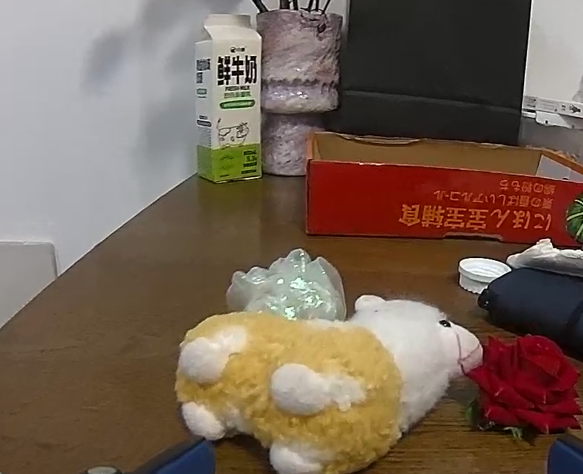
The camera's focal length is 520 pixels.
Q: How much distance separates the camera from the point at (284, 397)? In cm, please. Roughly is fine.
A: 17 cm.
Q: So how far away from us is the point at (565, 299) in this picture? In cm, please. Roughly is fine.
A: About 29 cm.
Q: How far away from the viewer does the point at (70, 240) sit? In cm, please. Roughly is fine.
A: Maybe 96 cm.
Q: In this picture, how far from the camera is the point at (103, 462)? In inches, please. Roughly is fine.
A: Close to 8 in.
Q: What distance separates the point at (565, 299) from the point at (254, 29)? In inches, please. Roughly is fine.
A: Around 22 in, point to point.
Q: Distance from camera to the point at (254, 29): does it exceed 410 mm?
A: yep
